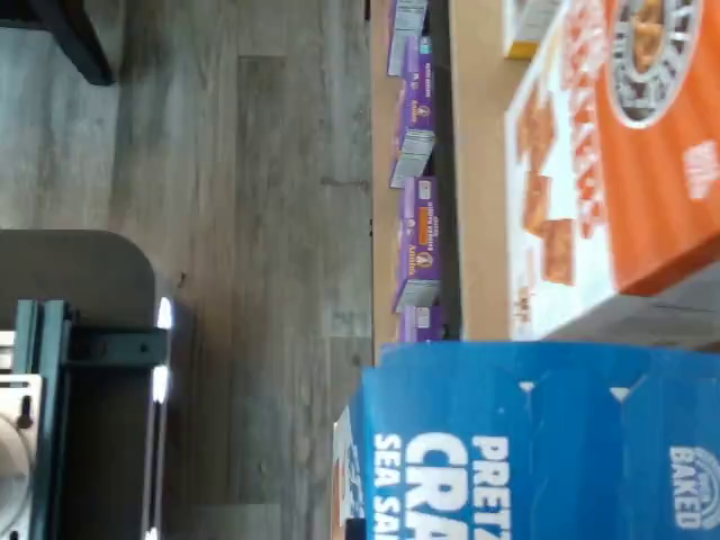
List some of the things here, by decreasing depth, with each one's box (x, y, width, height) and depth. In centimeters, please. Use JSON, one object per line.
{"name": "purple box", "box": [390, 37, 45, 151], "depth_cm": 91.3}
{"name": "purple box", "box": [393, 177, 48, 136], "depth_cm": 83.3}
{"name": "purple box", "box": [397, 306, 47, 37], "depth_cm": 81.6}
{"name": "orange cracker box", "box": [505, 0, 215, 348], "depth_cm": 22.9}

